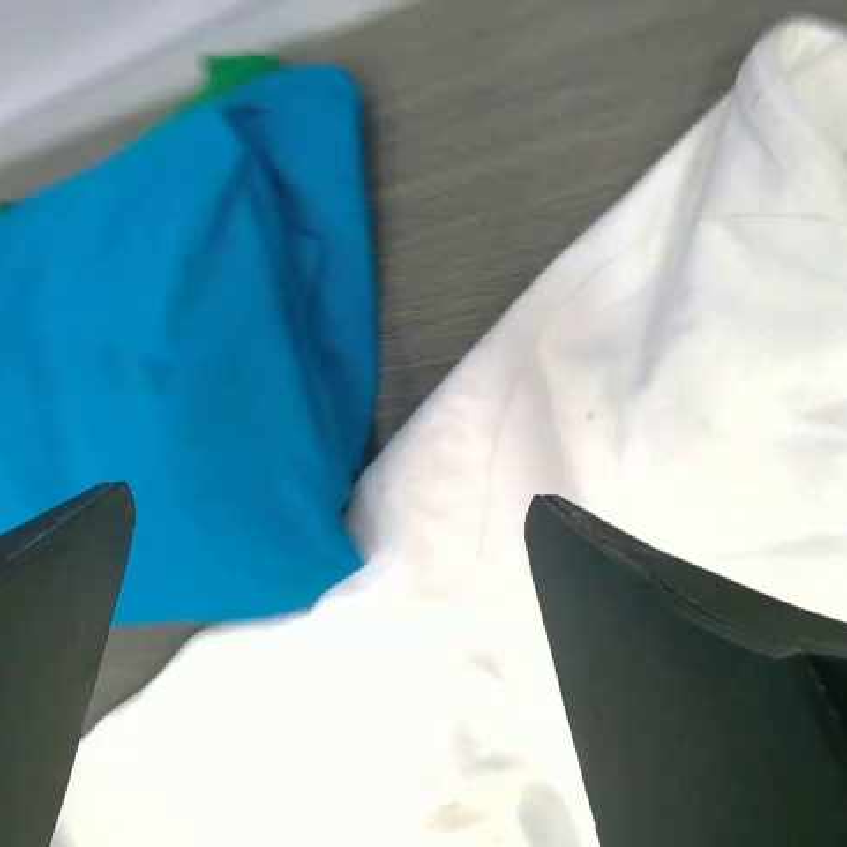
Tool tip moves 110 millimetres along its heading. Still short of the white fabric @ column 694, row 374 afterwards? no
Side offset from my fingertips to the white fabric? right: 121 millimetres
